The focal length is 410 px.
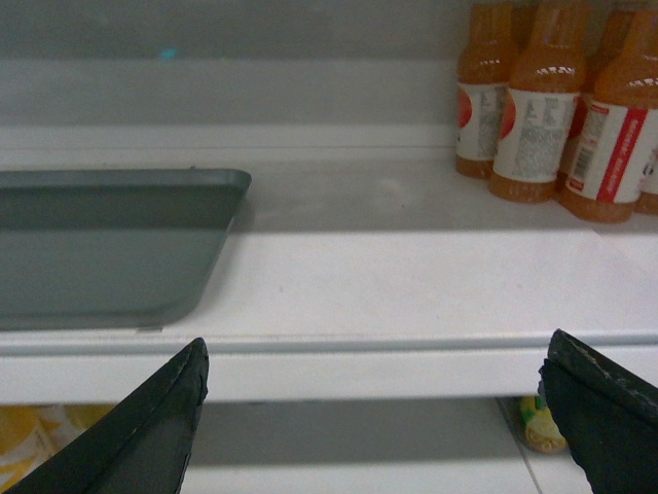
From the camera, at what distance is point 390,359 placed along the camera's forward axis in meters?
0.23

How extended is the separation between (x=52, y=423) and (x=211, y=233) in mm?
295

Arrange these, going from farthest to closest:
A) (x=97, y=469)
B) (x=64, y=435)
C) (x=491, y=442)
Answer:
1. (x=491, y=442)
2. (x=64, y=435)
3. (x=97, y=469)

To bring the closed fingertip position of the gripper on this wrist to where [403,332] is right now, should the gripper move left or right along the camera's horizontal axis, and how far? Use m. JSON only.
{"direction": "right", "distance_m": 0.032}

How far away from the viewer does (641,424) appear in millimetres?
72

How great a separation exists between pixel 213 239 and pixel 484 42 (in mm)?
334

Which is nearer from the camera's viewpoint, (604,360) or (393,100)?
(604,360)

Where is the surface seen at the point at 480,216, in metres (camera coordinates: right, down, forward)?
(0.140, -0.038, 0.395)

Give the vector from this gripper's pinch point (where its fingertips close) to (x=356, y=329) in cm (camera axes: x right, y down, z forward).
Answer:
(0.3, 2.2, 14.8)

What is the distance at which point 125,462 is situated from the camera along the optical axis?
6.5 centimetres

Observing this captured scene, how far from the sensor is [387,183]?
0.47 metres

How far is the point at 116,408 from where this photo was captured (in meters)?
0.07

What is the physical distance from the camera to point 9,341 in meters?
0.24

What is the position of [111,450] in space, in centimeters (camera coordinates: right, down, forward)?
(-3.6, 3.1, 6.5)

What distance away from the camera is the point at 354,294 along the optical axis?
0.28m

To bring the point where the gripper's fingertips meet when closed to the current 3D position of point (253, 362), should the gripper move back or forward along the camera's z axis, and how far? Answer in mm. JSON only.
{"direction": "forward", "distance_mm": 133}

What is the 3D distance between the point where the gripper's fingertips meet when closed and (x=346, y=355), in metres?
0.14

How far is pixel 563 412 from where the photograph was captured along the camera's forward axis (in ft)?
0.30

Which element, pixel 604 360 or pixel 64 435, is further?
pixel 64 435

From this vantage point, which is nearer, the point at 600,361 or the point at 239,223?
the point at 600,361

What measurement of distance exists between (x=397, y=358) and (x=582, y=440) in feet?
0.50

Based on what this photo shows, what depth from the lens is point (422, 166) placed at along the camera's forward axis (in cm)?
52.8

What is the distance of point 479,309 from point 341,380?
4.00 inches

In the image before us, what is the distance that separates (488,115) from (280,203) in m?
0.24

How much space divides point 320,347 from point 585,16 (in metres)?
0.36

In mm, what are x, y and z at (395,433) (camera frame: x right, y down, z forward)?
(77, 231, 531)

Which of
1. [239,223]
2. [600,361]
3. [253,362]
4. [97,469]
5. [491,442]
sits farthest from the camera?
[491,442]
